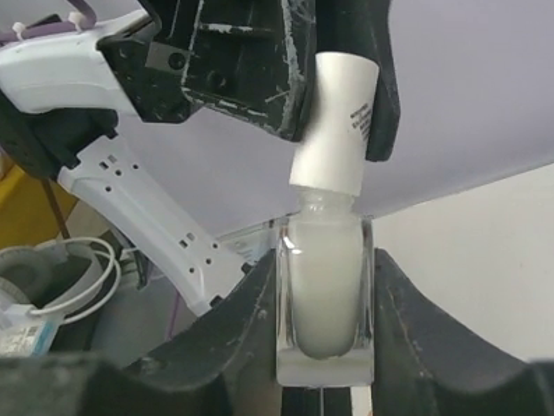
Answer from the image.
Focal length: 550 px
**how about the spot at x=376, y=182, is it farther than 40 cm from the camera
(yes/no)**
Yes

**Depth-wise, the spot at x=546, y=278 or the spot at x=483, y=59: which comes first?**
The spot at x=546, y=278 is nearer the lens.

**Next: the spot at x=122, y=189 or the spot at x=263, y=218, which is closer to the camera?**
It looks like the spot at x=122, y=189 is nearer.

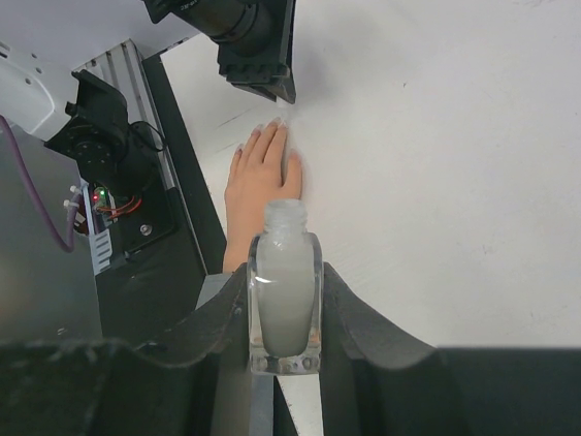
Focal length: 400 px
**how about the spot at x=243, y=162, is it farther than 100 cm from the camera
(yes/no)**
No

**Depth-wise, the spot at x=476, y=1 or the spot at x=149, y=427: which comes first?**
The spot at x=149, y=427 is nearer the lens.

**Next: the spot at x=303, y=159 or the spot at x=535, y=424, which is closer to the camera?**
It looks like the spot at x=535, y=424 is nearer.

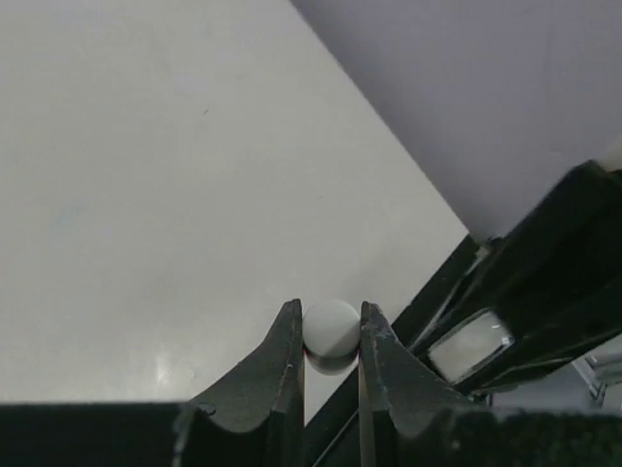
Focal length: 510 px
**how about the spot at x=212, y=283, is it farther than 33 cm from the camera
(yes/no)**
Yes

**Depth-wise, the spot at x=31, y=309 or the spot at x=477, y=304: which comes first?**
The spot at x=477, y=304 is nearer the lens.

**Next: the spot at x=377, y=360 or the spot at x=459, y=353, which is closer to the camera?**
It looks like the spot at x=377, y=360 is nearer.

